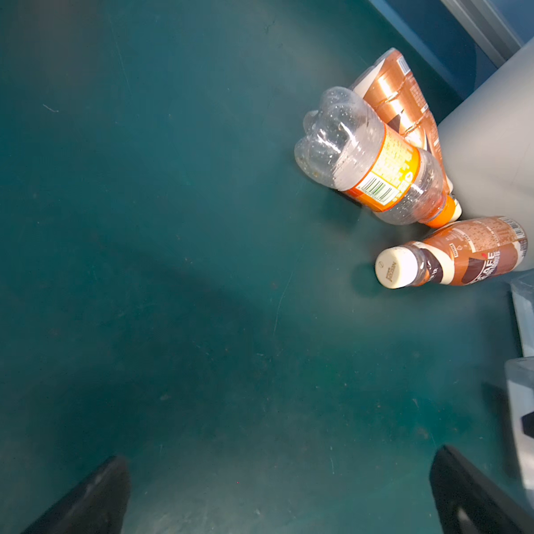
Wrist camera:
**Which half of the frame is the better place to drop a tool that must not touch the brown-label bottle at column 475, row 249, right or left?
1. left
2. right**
1.

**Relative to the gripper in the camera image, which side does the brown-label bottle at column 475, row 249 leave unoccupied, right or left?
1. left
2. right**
1.

